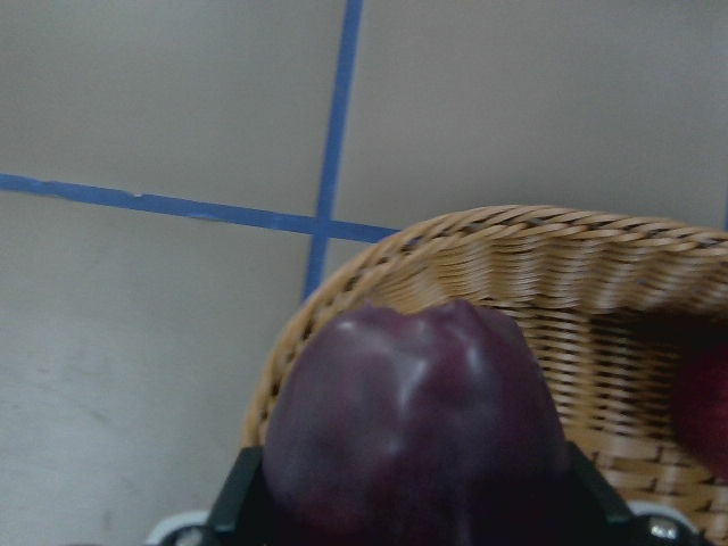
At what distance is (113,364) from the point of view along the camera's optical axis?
0.987ft

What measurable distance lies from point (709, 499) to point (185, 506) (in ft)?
0.922

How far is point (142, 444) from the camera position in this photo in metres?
0.298

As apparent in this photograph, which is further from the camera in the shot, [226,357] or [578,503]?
[226,357]

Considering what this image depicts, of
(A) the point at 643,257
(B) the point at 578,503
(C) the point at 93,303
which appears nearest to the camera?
(B) the point at 578,503

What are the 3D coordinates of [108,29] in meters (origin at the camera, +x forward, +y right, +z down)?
(0.311, -0.152, -0.144)

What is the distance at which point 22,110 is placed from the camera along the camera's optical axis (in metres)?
0.309

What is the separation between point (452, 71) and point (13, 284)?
11.12 inches

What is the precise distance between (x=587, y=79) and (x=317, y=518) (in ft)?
0.933

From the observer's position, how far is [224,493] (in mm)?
124

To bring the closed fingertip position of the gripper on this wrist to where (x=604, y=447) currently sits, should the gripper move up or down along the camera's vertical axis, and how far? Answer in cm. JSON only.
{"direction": "down", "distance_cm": 3.5}

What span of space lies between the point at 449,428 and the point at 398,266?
4.44 inches

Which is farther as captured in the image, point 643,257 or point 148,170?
point 148,170

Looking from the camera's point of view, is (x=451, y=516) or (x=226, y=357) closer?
(x=451, y=516)

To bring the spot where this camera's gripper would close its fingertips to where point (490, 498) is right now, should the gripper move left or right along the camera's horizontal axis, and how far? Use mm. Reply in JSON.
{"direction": "right", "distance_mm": 19}

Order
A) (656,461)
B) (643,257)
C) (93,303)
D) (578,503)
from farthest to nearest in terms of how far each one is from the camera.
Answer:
1. (93,303)
2. (656,461)
3. (643,257)
4. (578,503)

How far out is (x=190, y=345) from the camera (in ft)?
0.988

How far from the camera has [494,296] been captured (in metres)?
0.284

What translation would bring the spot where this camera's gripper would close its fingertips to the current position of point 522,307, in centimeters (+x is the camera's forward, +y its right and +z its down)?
(12.7, 7.3, -3.9)

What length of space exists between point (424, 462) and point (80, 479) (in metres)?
0.251

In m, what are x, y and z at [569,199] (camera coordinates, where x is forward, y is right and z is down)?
(0.304, 0.117, -0.042)

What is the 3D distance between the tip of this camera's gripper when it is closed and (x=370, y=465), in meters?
0.030

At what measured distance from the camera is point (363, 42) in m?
0.309

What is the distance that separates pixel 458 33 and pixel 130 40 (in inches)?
7.61

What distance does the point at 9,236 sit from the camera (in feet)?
1.001

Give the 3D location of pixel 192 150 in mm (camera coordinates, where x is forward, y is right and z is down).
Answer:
(307, -101, -71)

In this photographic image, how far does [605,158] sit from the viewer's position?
1.001 ft
